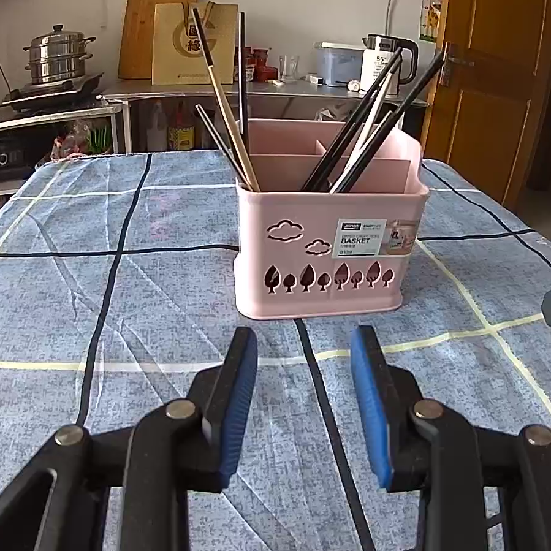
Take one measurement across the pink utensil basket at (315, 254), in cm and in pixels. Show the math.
Physical size ≈ 13.7 cm
Opposite edges: (239, 218), (418, 224)
Size in the image = sqrt((418 - 239)^2 + (224 - 218)^2) = 179 px
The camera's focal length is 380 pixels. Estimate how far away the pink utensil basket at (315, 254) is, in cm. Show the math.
Distance from the camera = focal length * physical size / size in the image = 380 * 13.7 / 179 = 29.1 cm
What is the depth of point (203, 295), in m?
0.317
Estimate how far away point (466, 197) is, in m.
0.571
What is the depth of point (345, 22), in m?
1.519
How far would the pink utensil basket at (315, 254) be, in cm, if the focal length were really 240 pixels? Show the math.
Distance from the camera = focal length * physical size / size in the image = 240 * 13.7 / 179 = 18.4 cm
